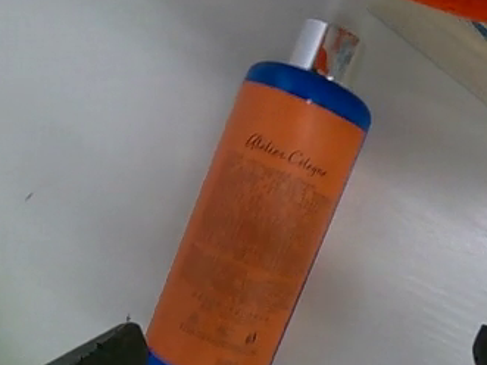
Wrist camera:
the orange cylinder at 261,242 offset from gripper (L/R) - Left 2.2 cm.
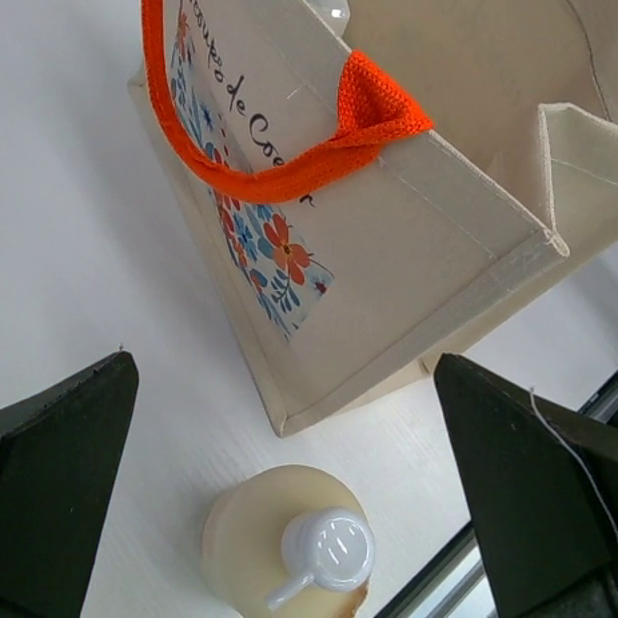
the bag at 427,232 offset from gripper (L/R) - Right 5.2 cm.
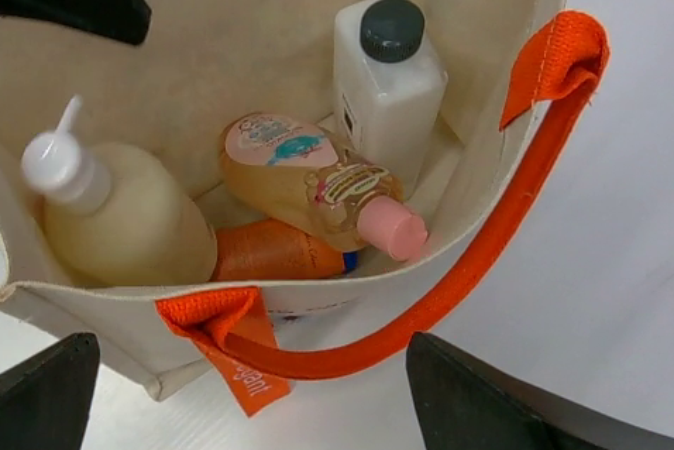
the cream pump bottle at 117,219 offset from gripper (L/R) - Left 6.9 cm.
